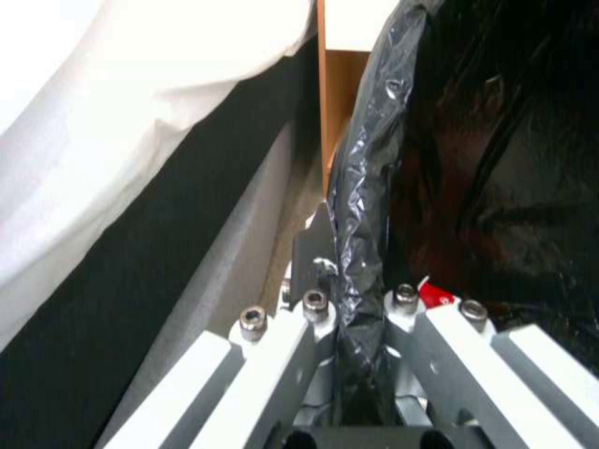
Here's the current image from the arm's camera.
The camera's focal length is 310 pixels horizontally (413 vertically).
Q1. Which of these is closer to the viewer: the spot at pixel x=34, y=61 or the spot at pixel x=85, y=78?
A1. the spot at pixel x=34, y=61

Q2. Does the spot at pixel x=53, y=98 fall at a range of less than 6.6 cm from the camera? (Y/N)
A2. N

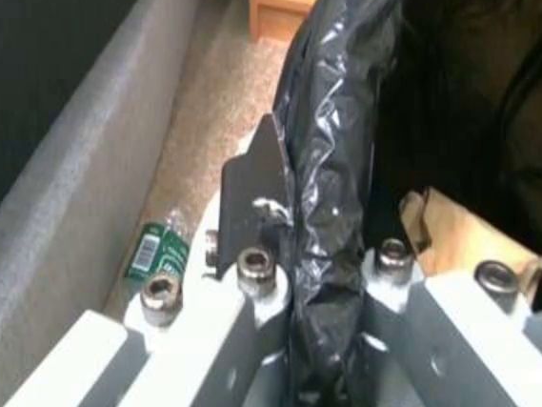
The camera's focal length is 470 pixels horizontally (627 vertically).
Q3. Which of these is closer to the viewer: the spot at pixel x=154, y=246 or the spot at pixel x=188, y=135?
A3. the spot at pixel x=154, y=246

Q4. Does the spot at pixel x=51, y=130 fall at a range of less than 53 cm from the camera? (Y/N)
A4. Y

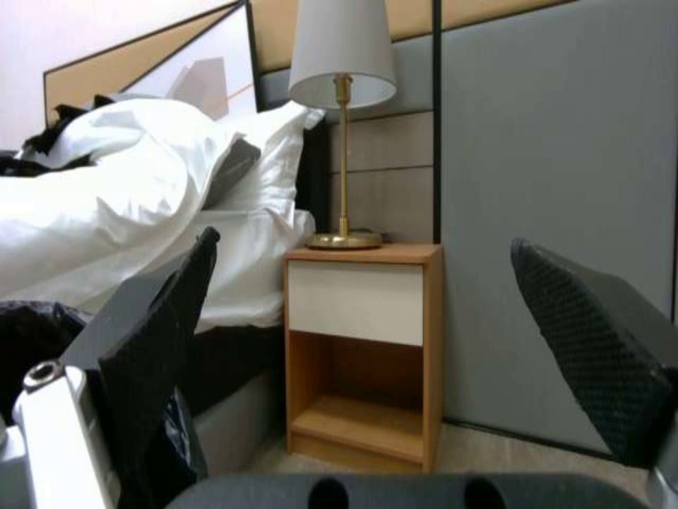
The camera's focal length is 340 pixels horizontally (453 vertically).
Q5. Does the spot at pixel x=582, y=78 fall at a range of less than 40 cm from the camera? (Y/N)
A5. N

